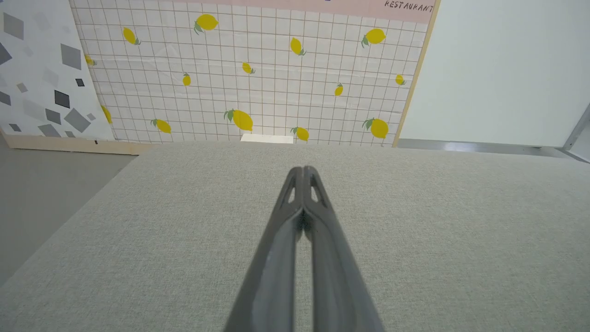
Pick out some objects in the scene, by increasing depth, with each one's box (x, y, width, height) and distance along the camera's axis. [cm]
1. lemon print backdrop: [71, 0, 363, 147], 85.9 cm
2. white rectangular block: [241, 133, 53, 11], 97.8 cm
3. white board: [401, 0, 189, 147], 101.9 cm

